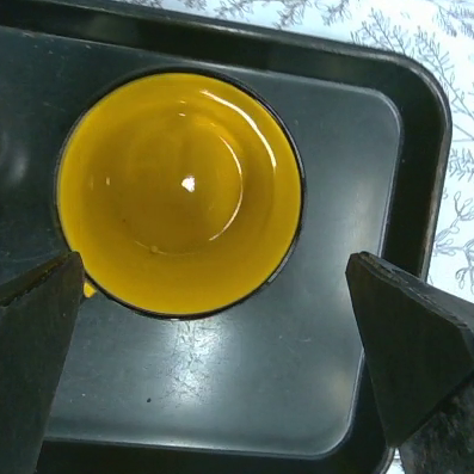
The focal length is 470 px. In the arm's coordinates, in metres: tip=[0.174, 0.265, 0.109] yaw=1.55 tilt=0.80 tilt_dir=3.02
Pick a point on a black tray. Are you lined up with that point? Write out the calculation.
Black tray: pixel (250, 395)
Where the gripper would land, going straight down: (206, 243)
Error right in the picture ≈ 0.027 m
Error up in the picture ≈ -0.095 m
Picture right, in the arm's axes = (cos(yaw), sin(yaw)) = (cos(1.55), sin(1.55)) = (0.021, 1.000)
Picture up, in the arm's axes = (-sin(yaw), cos(yaw)) = (-1.000, 0.021)
Move = error right · picture right + error up · picture up = 0.027 · (0.021, 1.000) + (-0.095) · (-1.000, 0.021) = (0.096, 0.025) m
Goal = tip + move = (0.174, 0.265) + (0.096, 0.025) = (0.270, 0.290) m
Distance to move = √(0.096² + 0.025²) = 0.099 m
Lined up (within 0.02 m)? 0.099 ≥ 0.02, so no
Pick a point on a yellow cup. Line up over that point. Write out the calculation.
Yellow cup: pixel (211, 228)
Where the gripper would land, going straight down: (206, 243)
Error right in the picture ≈ 0.003 m
Error up in the picture ≈ 0.006 m
Picture right, in the arm's axes = (cos(yaw), sin(yaw)) = (cos(1.55), sin(1.55)) = (0.021, 1.000)
Picture up, in the arm's axes = (-sin(yaw), cos(yaw)) = (-1.000, 0.021)
Move = error right · picture right + error up · picture up = 0.003 · (0.021, 1.000) + 0.006 · (-1.000, 0.021) = (-0.006, 0.003) m
Goal = tip + move = (0.174, 0.265) + (-0.006, 0.003) = (0.168, 0.268) m
Distance to move = √((-0.006)² + 0.003²) = 0.007 m
Lined up to begin with (within 0.02 m)? 0.007 < 0.02, so yes
